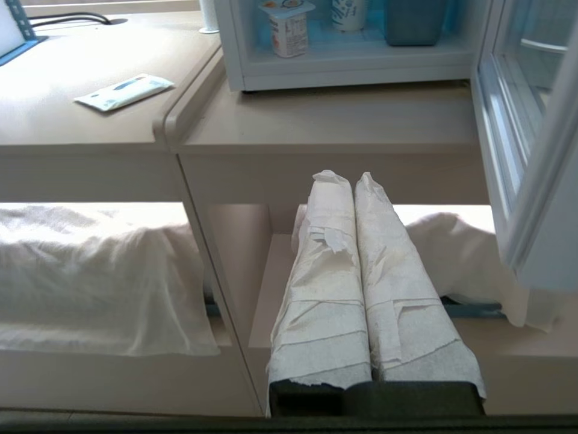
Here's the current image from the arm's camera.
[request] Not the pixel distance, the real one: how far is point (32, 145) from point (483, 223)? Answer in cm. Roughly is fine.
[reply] Roughly 71 cm.
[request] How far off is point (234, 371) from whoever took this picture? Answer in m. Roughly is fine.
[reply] Roughly 0.90 m.
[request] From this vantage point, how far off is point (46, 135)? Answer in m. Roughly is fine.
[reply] Roughly 0.55 m.
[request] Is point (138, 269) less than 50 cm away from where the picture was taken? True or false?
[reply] False.
